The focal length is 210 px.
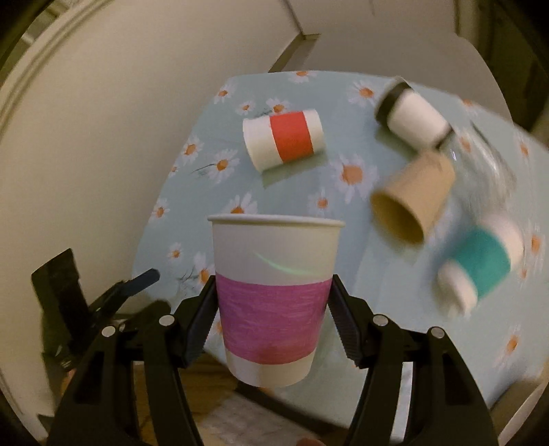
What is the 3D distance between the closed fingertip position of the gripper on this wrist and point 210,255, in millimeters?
164

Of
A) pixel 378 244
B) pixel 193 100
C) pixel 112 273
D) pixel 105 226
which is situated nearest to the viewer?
pixel 378 244

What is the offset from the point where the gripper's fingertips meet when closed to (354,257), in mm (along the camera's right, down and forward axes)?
(82, -7, 72)

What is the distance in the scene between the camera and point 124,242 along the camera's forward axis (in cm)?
60.3

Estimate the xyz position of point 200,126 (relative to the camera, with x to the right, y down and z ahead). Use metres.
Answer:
(-0.140, -0.199, 0.363)

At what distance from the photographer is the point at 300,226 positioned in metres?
0.082

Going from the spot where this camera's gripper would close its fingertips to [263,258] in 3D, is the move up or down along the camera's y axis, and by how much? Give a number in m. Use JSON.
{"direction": "up", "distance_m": 0.025}

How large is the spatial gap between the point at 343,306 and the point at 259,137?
19.2cm

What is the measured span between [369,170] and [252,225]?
0.622 ft

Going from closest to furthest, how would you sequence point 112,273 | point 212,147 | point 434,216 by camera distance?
point 434,216 < point 212,147 < point 112,273

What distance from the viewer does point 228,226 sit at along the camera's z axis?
0.289 ft

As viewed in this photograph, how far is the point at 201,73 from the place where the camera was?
2.024ft

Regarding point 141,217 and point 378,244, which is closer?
point 378,244

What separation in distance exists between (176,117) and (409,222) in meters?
0.758

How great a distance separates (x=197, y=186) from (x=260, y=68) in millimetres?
942

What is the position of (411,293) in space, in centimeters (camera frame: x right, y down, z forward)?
(13.6, 6.4, 16.7)

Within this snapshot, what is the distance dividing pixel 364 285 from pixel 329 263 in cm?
12.2

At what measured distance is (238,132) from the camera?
1.028ft

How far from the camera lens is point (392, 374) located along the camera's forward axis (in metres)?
0.047

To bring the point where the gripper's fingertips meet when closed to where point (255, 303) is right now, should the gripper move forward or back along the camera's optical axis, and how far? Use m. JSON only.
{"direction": "back", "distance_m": 0.044}

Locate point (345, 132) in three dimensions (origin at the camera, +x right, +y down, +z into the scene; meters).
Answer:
(0.094, -0.123, 0.240)

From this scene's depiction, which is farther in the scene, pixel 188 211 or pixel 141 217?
pixel 141 217

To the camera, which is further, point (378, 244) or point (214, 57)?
point (214, 57)

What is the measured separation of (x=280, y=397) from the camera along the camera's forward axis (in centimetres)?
18.5

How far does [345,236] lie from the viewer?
0.210 m

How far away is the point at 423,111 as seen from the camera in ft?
0.487

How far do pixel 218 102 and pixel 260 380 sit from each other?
451mm
